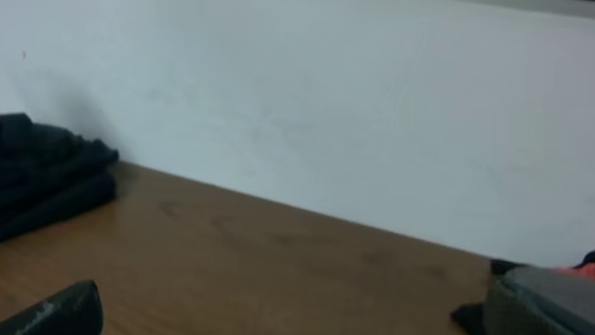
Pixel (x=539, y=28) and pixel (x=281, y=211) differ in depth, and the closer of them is pixel (x=539, y=28).
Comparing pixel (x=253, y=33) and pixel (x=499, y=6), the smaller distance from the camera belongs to pixel (x=499, y=6).
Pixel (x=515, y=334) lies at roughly 81 mm from the camera.
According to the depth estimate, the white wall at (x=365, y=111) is 581 mm from the camera.
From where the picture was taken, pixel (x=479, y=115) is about 542 mm away.
